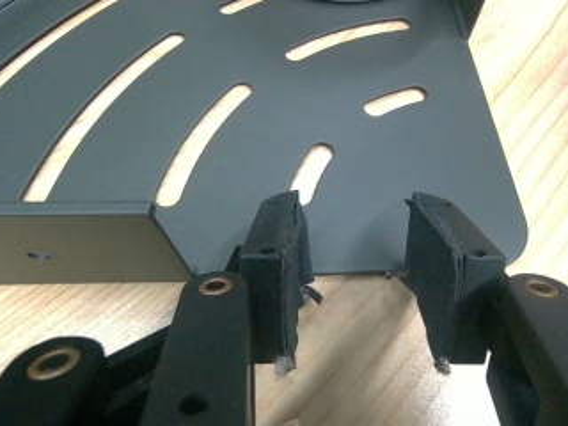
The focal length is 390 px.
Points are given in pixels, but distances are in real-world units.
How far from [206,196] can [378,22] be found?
106 mm

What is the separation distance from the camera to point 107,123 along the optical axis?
137 mm

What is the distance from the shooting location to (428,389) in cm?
9.4

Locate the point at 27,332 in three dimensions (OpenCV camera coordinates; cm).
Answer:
(-6.7, 3.1, 10.6)

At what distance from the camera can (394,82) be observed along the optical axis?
0.467 ft

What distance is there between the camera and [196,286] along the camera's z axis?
67 mm

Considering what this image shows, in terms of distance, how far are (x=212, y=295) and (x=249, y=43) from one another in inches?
4.78

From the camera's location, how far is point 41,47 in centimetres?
15.7

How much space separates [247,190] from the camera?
122 millimetres

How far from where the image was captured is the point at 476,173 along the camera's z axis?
0.122 meters

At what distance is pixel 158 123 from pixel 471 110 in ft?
0.366

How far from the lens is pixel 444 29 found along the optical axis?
156 mm

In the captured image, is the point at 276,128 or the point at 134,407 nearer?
the point at 134,407

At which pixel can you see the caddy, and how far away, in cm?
(208, 87), 14.4 cm

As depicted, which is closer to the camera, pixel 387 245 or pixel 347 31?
pixel 387 245

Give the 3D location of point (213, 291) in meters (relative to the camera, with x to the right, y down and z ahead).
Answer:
(-0.012, 0.013, 0.066)

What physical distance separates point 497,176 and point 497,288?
7.6 centimetres

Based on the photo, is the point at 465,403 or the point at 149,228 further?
the point at 465,403
